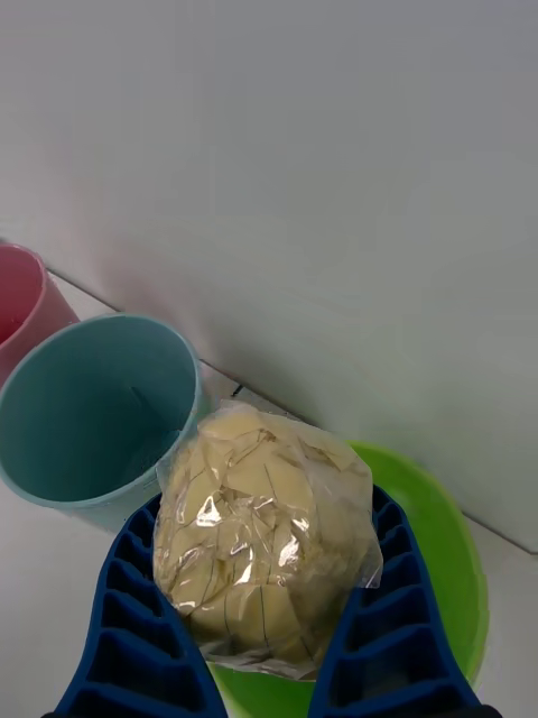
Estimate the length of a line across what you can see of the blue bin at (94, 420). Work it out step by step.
Physical span ≈ 17.2 cm
Opposite edges: (43, 506), (148, 319)
Span in pixels = √((148 - 43)² + (506 - 319)²) = 214 px
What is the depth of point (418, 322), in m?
0.32
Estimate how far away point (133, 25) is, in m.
0.28
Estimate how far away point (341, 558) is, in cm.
9.5
